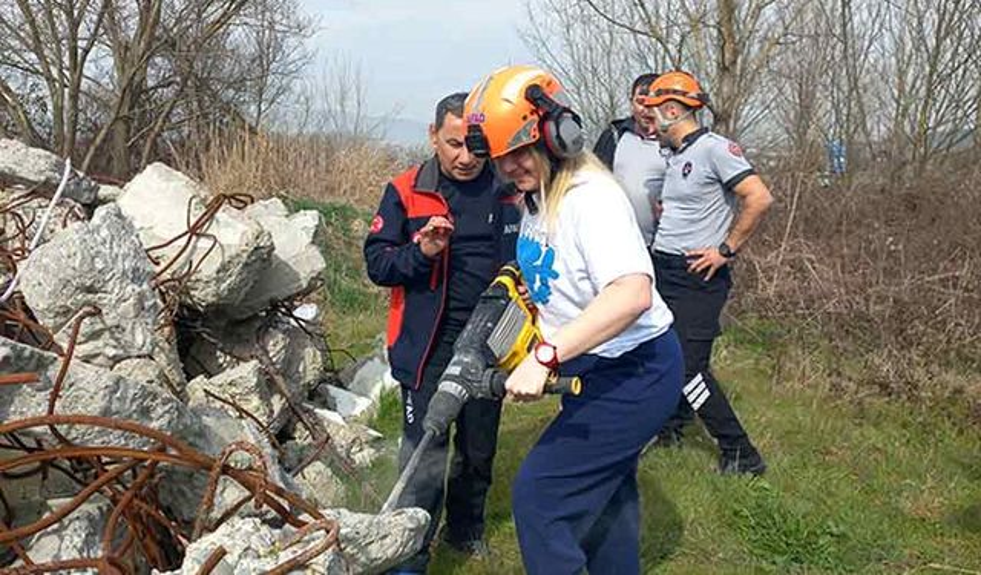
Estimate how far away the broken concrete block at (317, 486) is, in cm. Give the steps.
Edges: (305, 467), (337, 506)
Actual size ≈ 21.8 cm
Size in the image = √((337 − 305)² + (506 − 467)²) = 50 px
Focal length ≈ 1010 px
Distance from the camera = focal length × actual size ÷ size in the image = 1010 × 21.8 ÷ 50 = 440.4 cm
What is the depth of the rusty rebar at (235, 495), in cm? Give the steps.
Edges: (258, 446), (192, 538)
Actual size ≈ 29.9 cm
Size in the image = √((258 − 192)² + (538 − 446)²) = 113 px
Distance from the camera = focal length × actual size ÷ size in the image = 1010 × 29.9 ÷ 113 = 267.2 cm
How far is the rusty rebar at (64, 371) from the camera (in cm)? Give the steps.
Edges: (81, 308), (64, 444)
Actual size ≈ 35.0 cm
Size in the image = √((81 − 64)² + (444 − 308)²) = 137 px
Distance from the camera = focal length × actual size ÷ size in the image = 1010 × 35.0 ÷ 137 = 258.0 cm
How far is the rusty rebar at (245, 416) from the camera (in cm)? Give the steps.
Edges: (204, 387), (279, 444)
Actual size ≈ 40.0 cm
Size in the image = √((279 − 204)² + (444 − 387)²) = 94 px
Distance from the camera = focal length × actual size ÷ size in the image = 1010 × 40.0 ÷ 94 = 429.8 cm
